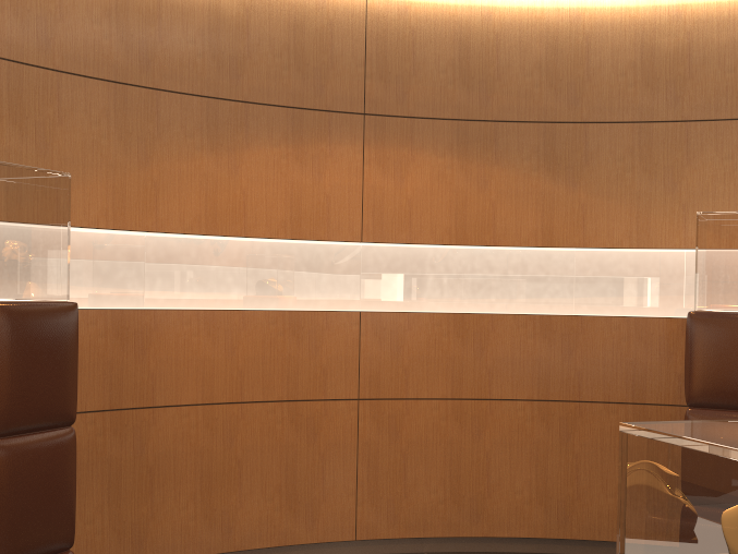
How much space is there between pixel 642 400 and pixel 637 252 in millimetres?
879

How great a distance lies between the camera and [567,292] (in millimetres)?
5797

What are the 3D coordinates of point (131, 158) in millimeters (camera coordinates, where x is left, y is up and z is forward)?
(1221, 606, 4981)

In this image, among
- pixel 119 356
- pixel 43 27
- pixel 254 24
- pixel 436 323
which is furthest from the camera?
pixel 436 323

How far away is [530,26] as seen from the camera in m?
5.83

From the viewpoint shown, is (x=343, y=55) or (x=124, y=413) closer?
(x=124, y=413)

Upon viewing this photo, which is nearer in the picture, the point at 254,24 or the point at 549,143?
the point at 254,24

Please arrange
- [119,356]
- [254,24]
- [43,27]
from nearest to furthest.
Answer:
[43,27] → [119,356] → [254,24]

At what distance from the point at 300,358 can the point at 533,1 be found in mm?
2532

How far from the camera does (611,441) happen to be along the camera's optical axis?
18.8 ft

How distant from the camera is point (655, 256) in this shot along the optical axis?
572 centimetres

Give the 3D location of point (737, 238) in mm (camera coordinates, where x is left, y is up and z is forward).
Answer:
(-1833, 191, 4837)

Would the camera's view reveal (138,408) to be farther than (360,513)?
No

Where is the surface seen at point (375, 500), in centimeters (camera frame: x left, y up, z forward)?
(-4, -132, 566)

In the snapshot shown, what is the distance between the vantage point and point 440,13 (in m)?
5.78

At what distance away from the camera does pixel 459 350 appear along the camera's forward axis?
577cm

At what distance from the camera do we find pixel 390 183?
18.7ft

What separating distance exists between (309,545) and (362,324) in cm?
133

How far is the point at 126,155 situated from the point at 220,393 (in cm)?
137

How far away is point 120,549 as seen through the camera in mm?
4927

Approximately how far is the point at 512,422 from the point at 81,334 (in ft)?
8.45

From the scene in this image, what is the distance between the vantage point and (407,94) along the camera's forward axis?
5.74m

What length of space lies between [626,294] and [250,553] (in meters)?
2.66
